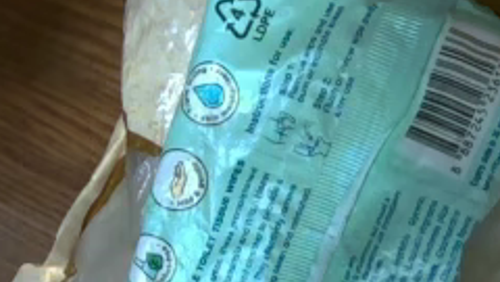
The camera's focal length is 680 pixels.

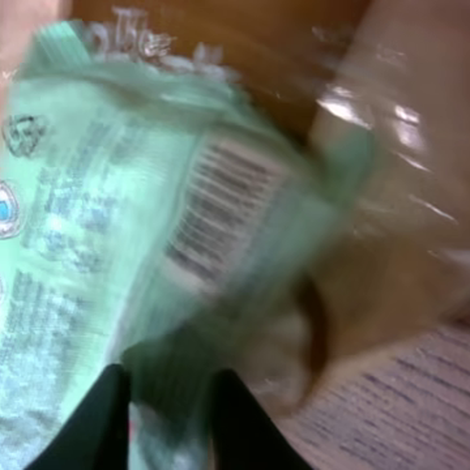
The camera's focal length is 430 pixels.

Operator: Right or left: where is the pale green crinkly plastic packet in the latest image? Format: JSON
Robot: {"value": "left"}
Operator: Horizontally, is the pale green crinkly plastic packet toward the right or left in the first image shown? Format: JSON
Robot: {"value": "right"}
